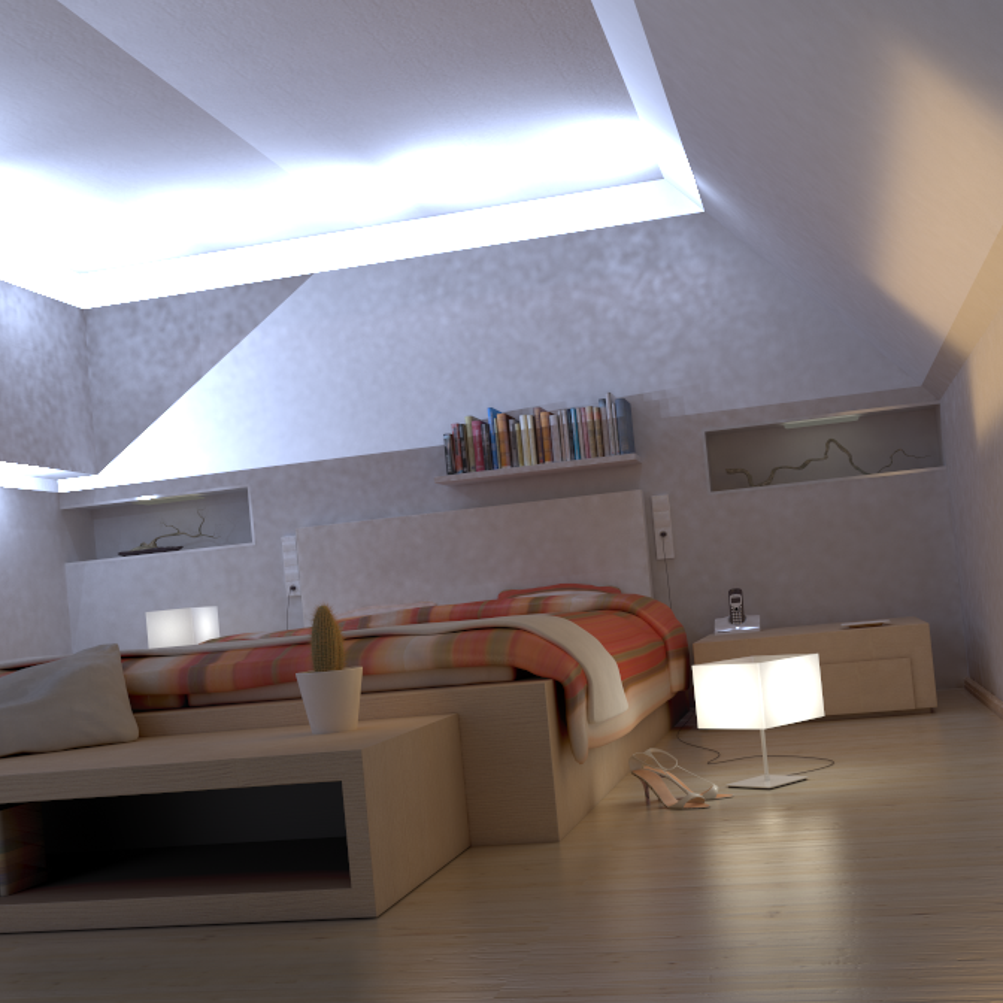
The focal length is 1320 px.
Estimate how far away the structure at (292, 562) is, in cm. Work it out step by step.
Endpoints: (288, 534), (294, 597)
Real size ≈ 30.2 cm
Apparent size = √((294 - 288)² + (597 - 534)²) = 63 px
Distance = focal length × real size / apparent size = 1320 × 30.2 / 63 = 632.8 cm
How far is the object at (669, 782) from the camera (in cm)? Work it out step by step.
Endpoints: (630, 756), (705, 807)
Real size ≈ 22.5 cm
Apparent size = √((705 - 630)² + (807 - 756)²) = 91 px
Distance = focal length × real size / apparent size = 1320 × 22.5 / 91 = 326.4 cm
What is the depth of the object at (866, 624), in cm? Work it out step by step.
Endpoints: (841, 626), (890, 622)
Real size ≈ 18.9 cm
Apparent size = √((890 - 841)² + (626 - 622)²) = 49 px
Distance = focal length × real size / apparent size = 1320 × 18.9 / 49 = 509.1 cm
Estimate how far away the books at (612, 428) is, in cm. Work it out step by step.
Endpoints: (610, 395), (616, 454)
Real size ≈ 26.4 cm
Apparent size = √((616 - 610)² + (454 - 395)²) = 59 px
Distance = focal length × real size / apparent size = 1320 × 26.4 / 59 = 590.6 cm
